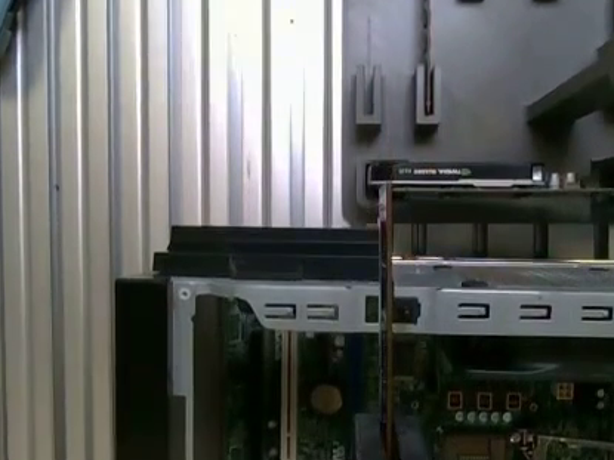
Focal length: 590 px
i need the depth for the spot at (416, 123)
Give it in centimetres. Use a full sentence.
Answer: The spot at (416, 123) has a depth from the camera of 35.0 cm.
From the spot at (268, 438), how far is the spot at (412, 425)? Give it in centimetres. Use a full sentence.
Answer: The distance separating the spot at (268, 438) and the spot at (412, 425) is roughly 23.3 cm.
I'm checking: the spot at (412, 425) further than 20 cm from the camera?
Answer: Nope
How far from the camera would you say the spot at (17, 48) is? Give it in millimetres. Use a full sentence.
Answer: The distance from the camera to the spot at (17, 48) is 396 mm.
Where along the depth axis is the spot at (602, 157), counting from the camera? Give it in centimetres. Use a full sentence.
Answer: The range from the camera to the spot at (602, 157) is 36.2 cm.
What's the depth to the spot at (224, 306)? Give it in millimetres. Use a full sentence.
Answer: Seen from the camera, the spot at (224, 306) lies at a depth of 370 mm.
